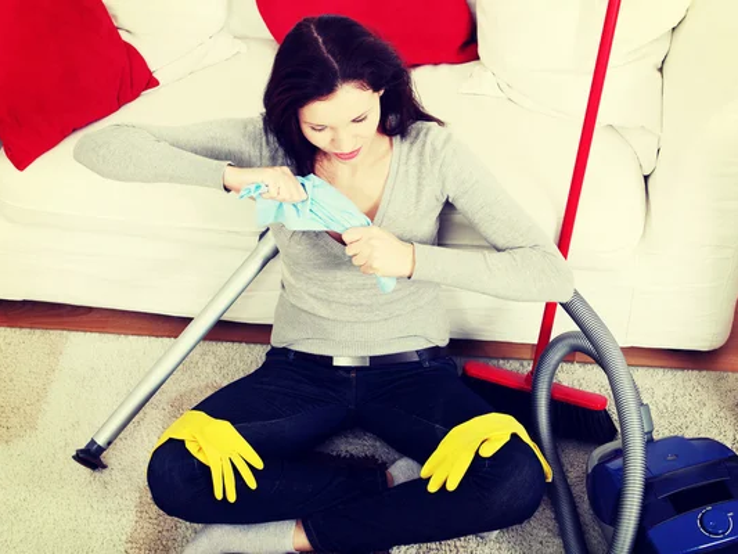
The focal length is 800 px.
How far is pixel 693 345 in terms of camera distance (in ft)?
5.57

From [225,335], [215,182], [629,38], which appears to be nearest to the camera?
[215,182]

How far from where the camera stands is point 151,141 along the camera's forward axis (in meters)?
1.32

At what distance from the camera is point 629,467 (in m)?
1.25

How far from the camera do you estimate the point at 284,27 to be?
1758 mm

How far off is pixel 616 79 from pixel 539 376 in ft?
2.01

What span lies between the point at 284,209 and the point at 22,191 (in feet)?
2.26

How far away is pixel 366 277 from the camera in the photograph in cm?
137

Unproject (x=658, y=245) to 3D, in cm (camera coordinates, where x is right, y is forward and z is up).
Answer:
(56, 153, 6)

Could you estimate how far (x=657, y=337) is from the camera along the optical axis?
5.54ft

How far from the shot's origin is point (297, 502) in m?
1.33

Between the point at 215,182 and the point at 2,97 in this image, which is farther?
the point at 2,97

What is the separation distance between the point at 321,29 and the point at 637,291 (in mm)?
869

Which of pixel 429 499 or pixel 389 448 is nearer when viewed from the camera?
pixel 429 499

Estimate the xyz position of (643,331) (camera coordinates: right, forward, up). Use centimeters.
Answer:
(58, 168, -12)

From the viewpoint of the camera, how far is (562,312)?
1684 mm

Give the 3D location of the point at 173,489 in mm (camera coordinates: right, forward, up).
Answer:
(-317, 1296, -345)

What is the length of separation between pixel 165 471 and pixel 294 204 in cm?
49

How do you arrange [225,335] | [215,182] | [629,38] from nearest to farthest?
1. [215,182]
2. [629,38]
3. [225,335]

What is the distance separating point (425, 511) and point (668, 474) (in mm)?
406

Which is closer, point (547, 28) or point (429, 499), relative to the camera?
point (429, 499)

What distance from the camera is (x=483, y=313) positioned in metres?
1.70

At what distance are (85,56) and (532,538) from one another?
50.7 inches
